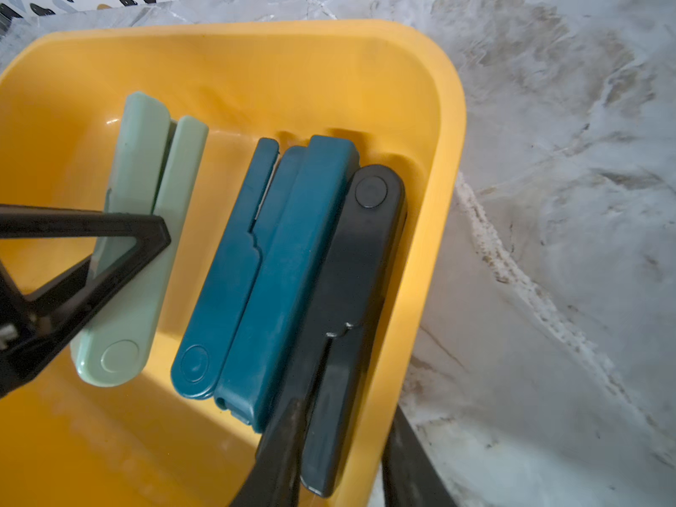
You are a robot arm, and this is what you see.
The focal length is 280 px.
Measured from the camera, the wall at (437, 220) is 0.086 m away.
From the lens, pixel (189, 422) is about 0.169 m away.
The distance from pixel (473, 53) to pixel (126, 298) is 0.236 m.
Comparing pixel (402, 420) with pixel (88, 140), the nearer to the camera is pixel (402, 420).
The estimated depth of pixel (126, 298) from the camera is 0.135 m.
Along the camera's viewing axis, pixel (431, 214) is 0.087 m out.
